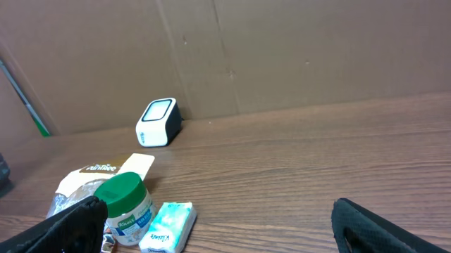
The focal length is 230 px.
Relative to my fingers, the green lid located at (x=122, y=190) is on my left.
Lining the jaws up with the teal wipes pack located at (x=165, y=238) requires a translation of 0.074 m to the left and 0.177 m down.
The gripper's remaining advance to be level with the green lid located at (x=122, y=190) is 0.167 m.
The fingertips would draw level with the teal wipes pack located at (x=165, y=238) after a forward move of 0.129 m.
